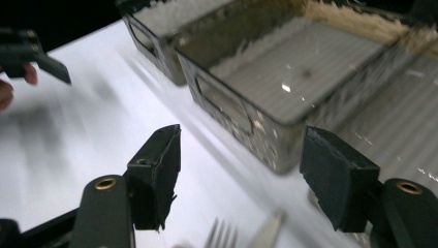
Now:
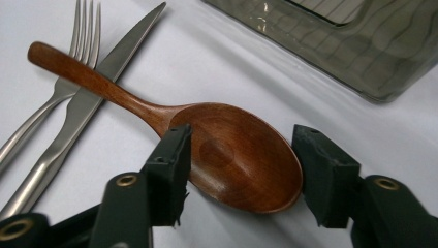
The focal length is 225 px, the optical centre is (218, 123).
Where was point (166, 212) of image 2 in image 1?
on the gripper
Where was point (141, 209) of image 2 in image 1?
on the gripper
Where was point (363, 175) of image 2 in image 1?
on the gripper
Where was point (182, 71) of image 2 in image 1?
out of view
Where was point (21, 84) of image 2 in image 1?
out of view
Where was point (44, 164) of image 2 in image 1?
out of view
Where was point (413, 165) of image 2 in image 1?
out of view
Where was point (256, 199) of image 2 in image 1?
out of view
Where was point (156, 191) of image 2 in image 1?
on the gripper
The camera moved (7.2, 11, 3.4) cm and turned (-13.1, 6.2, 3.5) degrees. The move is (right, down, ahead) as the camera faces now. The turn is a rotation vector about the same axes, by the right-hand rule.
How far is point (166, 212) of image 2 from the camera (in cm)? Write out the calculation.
Same point in image 1: it moves with the camera, so can't triangulate
Estimated depth ≈ 6.6 cm
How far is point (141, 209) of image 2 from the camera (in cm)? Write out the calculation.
Same point in image 1: it moves with the camera, so can't triangulate
Estimated depth ≈ 5.2 cm
